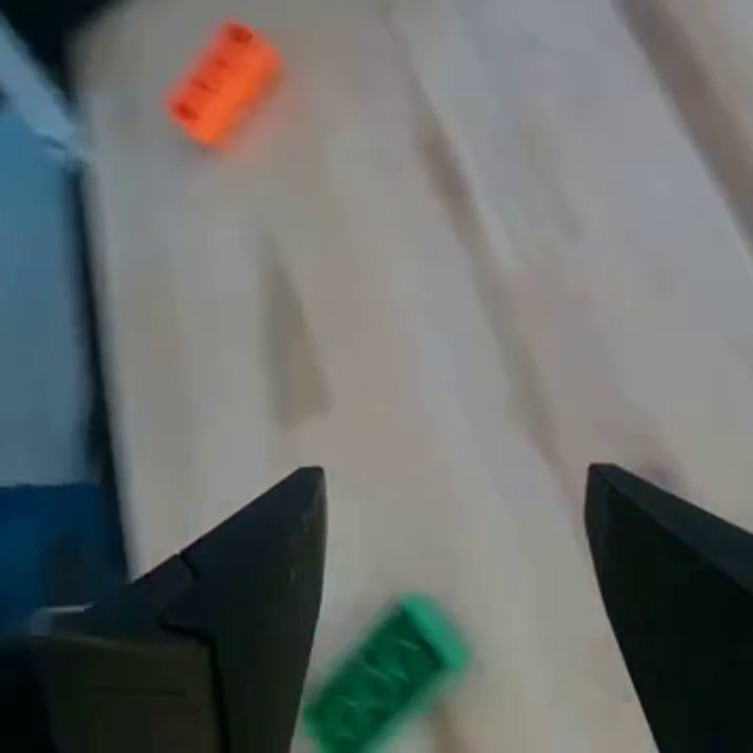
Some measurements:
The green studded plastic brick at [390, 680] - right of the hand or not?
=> no
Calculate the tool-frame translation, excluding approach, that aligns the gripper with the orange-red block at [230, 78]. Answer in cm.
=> Move the gripper 10.4cm left and 7.7cm up.
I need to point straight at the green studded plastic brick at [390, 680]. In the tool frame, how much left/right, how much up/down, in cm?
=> Move 1.5cm left and 13.3cm down.
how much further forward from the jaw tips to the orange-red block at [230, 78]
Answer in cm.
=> The orange-red block at [230, 78]: 30.4cm.
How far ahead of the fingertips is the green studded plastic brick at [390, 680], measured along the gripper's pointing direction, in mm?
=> About 95mm, forward only.
